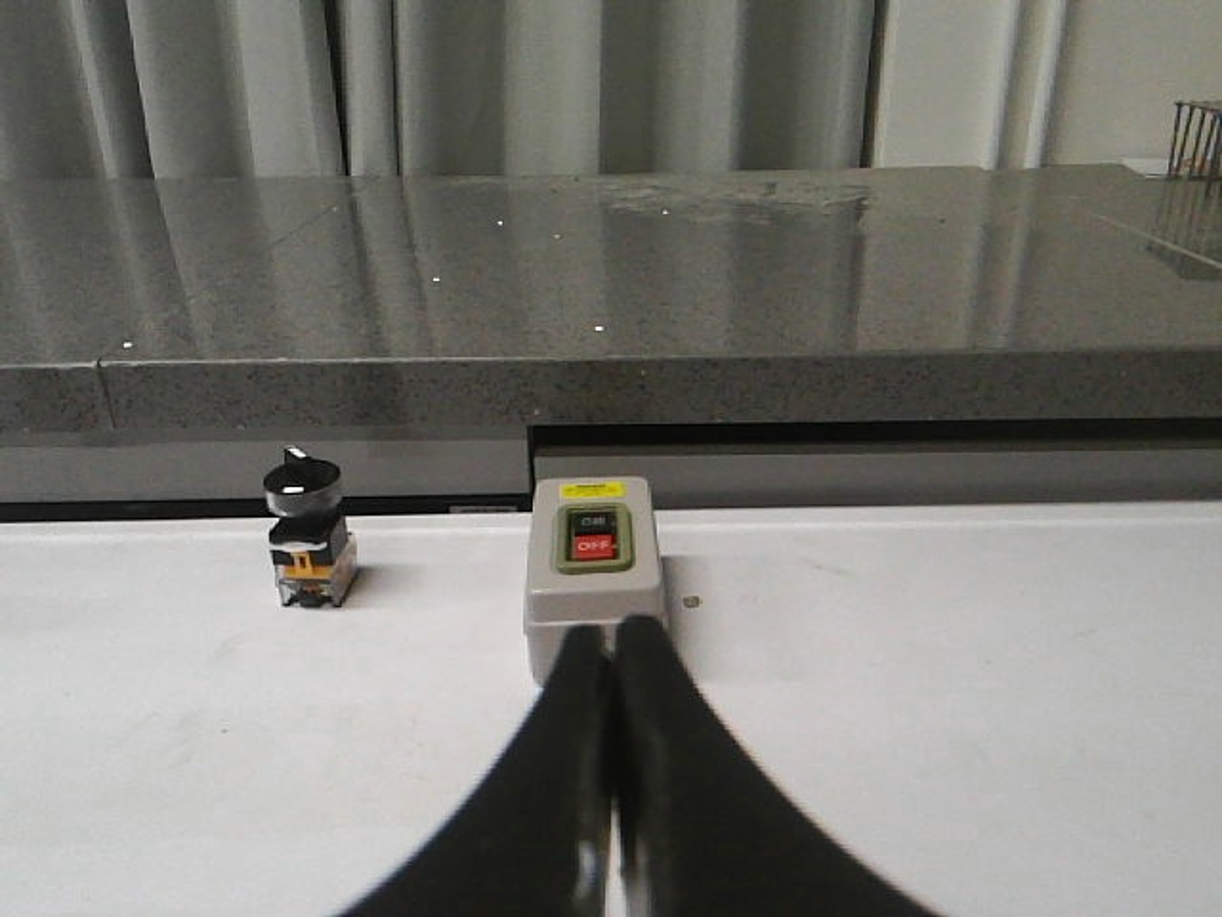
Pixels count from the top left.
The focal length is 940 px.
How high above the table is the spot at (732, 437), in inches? 1.6
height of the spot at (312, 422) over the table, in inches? 2.4
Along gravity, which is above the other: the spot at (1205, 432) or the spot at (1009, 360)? spot at (1009, 360)
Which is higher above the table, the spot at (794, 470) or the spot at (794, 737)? spot at (794, 470)
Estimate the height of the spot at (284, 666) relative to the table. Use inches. 0.0
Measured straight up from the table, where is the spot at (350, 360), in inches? 3.8
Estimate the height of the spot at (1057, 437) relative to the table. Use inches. 1.5
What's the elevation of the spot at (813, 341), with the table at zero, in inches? 3.7
